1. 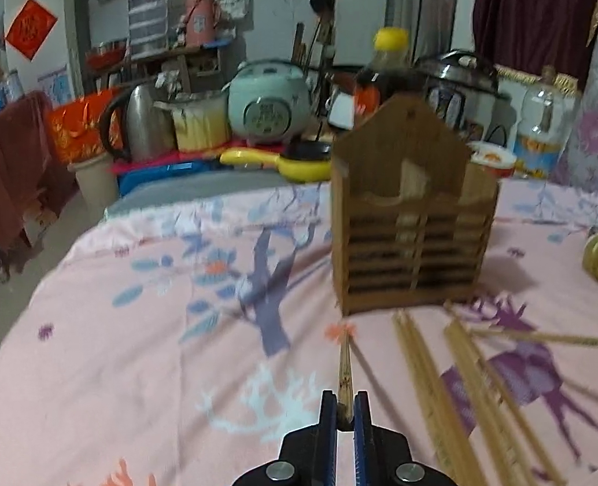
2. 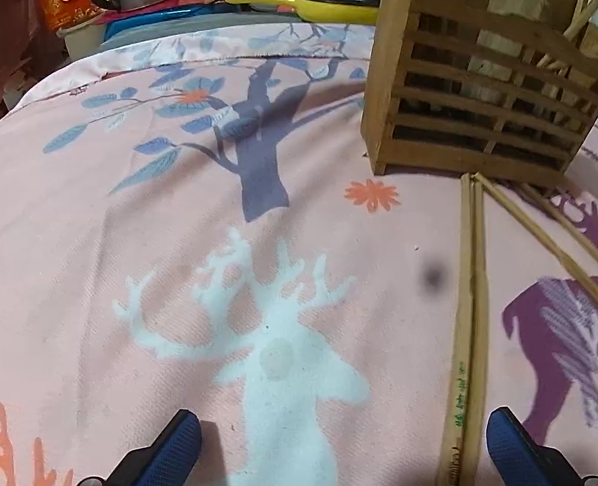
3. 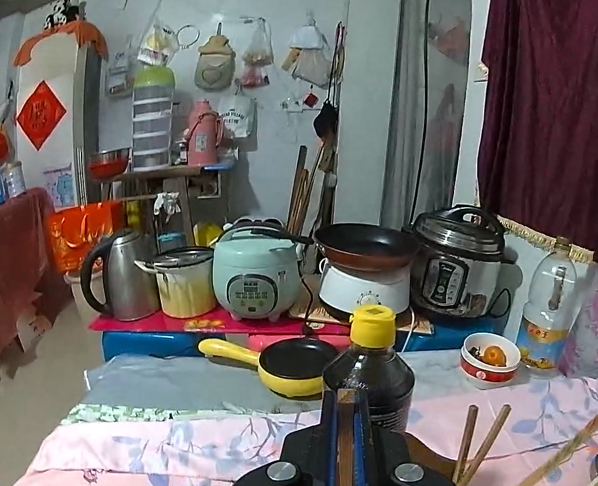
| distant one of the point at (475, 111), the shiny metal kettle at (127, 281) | the point at (475, 111) |
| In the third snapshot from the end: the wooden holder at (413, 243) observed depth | 0.30 m |
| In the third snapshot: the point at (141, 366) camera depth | 0.66 m |
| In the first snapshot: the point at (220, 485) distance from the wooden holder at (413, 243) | 0.25 m |
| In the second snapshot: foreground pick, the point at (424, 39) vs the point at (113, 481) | the point at (113, 481) |
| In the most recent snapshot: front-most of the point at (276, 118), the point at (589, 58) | the point at (589, 58) |
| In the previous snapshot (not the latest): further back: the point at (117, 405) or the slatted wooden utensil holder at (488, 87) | the slatted wooden utensil holder at (488, 87) |
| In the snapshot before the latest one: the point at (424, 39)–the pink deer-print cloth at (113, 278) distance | 0.18 m |
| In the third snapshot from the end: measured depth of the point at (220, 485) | 0.18 m |
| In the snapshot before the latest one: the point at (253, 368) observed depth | 0.12 m |
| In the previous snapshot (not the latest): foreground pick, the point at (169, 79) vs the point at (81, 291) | the point at (81, 291) |
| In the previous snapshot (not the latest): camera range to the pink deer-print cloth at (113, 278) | 0.15 m |
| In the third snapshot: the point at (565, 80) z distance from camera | 0.60 m |
